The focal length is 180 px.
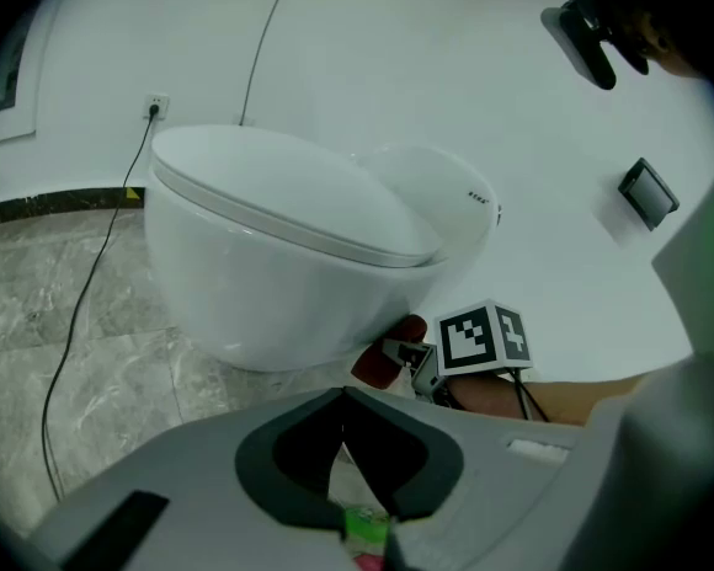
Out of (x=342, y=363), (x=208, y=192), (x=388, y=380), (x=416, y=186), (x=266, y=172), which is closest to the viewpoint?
(x=208, y=192)

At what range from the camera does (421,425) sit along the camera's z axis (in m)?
0.062

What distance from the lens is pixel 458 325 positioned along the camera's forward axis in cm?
17.2

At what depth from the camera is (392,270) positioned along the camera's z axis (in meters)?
0.208

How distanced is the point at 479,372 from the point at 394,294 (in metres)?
0.130

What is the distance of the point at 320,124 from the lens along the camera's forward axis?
2.245 ft

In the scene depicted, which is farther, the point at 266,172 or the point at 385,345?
the point at 385,345

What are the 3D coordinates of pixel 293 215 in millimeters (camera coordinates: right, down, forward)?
(-44, -50, 123)

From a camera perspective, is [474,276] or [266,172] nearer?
[266,172]

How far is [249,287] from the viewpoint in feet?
0.499

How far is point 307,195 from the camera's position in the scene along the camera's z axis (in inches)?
5.75

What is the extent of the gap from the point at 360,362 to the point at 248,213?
0.276 metres

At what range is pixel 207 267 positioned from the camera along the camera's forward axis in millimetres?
133

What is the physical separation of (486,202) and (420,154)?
0.214m

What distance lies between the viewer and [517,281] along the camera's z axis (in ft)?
1.696

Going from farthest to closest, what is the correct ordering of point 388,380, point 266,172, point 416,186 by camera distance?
point 416,186 > point 388,380 > point 266,172

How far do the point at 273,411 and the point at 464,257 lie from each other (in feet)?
1.080

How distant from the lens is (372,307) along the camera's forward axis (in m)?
0.229

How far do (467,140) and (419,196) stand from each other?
47.0 centimetres

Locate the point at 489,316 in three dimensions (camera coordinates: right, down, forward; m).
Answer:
(0.122, 0.028, 0.151)

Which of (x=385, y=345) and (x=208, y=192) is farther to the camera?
(x=385, y=345)

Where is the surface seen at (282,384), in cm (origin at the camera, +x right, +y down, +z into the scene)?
(-18.8, 25.4, 41.6)

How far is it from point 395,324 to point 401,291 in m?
0.089
